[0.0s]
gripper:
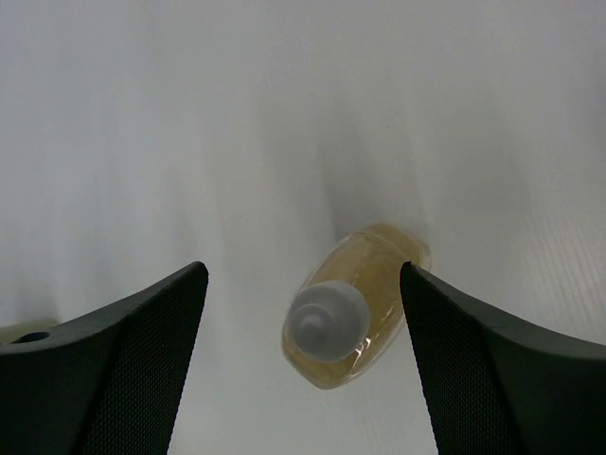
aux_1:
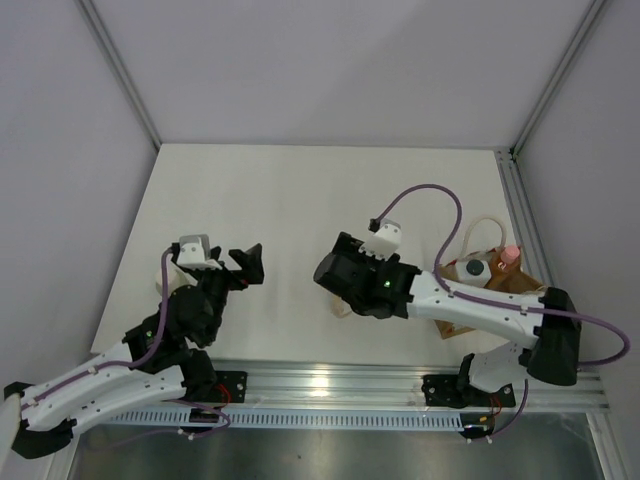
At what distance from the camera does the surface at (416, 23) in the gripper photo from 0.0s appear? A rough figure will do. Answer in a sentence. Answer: The surface at (416, 23) in the gripper photo from 0.0s sits about 32 centimeters away.
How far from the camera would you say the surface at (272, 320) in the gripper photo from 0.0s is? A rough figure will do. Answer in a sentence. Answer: It's about 34 centimeters away.
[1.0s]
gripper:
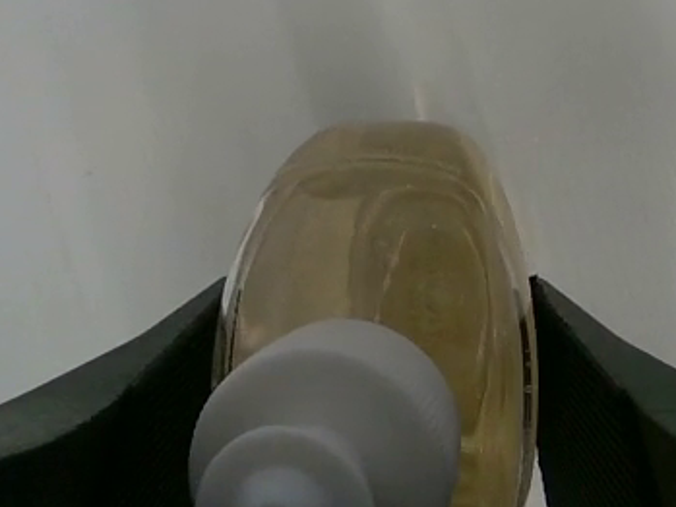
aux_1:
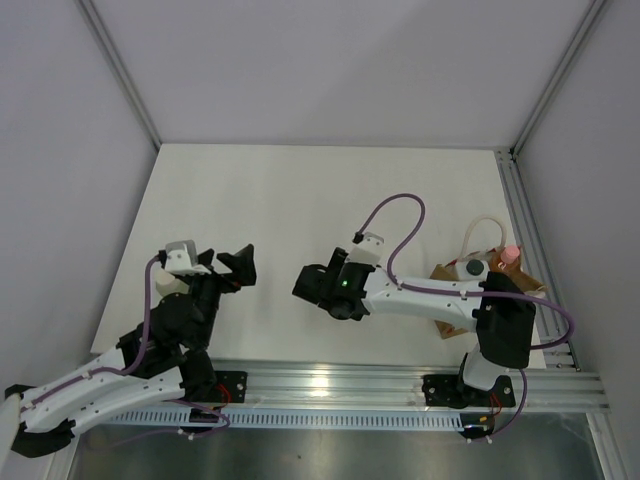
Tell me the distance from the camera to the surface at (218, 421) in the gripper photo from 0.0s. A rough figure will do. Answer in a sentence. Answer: I'd say 36 centimeters.
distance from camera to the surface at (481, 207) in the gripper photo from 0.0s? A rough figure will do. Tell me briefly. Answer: Looks like 29 centimeters.
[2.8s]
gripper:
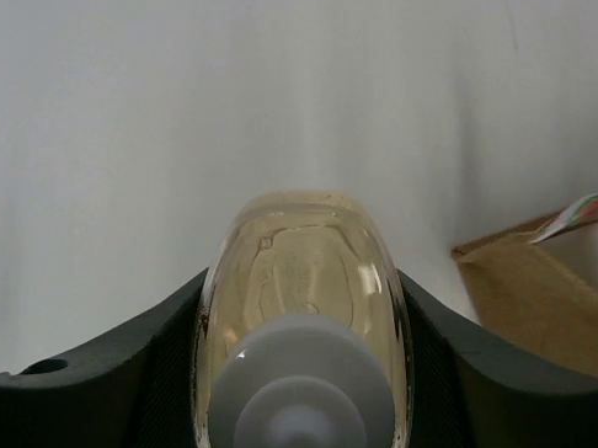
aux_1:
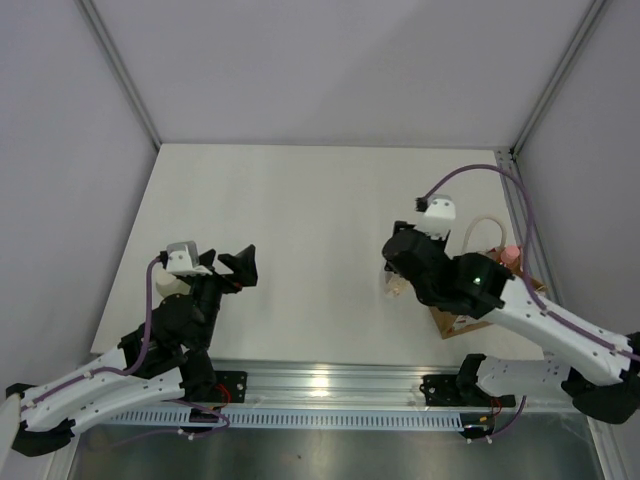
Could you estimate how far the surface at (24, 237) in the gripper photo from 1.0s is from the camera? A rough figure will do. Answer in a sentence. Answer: That's 30 centimeters.
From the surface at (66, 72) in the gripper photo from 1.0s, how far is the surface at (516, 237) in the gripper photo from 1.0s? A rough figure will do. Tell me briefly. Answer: Roughly 18 centimeters in a straight line.
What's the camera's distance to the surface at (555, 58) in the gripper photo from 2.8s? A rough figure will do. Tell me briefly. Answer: Roughly 40 centimeters.
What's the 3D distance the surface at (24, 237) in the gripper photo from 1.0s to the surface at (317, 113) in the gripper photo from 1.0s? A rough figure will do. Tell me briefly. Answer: About 13 centimeters apart.
